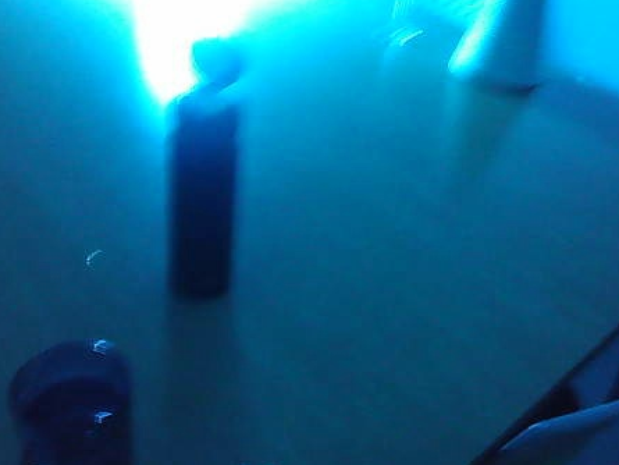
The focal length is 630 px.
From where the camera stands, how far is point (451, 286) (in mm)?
721

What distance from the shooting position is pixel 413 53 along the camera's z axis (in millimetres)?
1287

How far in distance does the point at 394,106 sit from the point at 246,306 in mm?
561

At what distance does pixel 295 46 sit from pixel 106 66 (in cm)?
36.6

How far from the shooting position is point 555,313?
0.704m

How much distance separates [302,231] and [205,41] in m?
0.270

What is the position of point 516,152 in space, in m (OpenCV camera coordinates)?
(0.330, -0.127, 1.003)

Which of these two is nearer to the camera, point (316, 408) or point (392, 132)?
point (316, 408)

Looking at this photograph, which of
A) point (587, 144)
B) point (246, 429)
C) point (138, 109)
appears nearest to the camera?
point (246, 429)

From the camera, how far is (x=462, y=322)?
675 millimetres

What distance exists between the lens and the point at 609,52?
1.298 metres

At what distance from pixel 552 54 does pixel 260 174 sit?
844mm

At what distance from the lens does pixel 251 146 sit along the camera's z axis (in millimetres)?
914

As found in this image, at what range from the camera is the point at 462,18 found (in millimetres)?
1478

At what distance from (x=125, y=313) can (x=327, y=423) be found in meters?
0.228

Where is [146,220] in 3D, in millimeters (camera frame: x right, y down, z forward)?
(-192, -14, 746)

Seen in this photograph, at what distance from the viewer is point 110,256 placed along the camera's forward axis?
2.261 feet

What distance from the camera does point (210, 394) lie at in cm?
56.0

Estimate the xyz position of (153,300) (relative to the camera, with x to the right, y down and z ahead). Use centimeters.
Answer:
(-15.8, 6.9, 64.4)

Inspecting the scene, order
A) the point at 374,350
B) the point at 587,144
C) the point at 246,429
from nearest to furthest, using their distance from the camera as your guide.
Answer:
1. the point at 246,429
2. the point at 374,350
3. the point at 587,144

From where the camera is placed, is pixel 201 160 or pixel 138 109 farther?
pixel 138 109

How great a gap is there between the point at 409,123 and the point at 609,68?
21.78 inches

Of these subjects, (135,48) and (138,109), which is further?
(135,48)
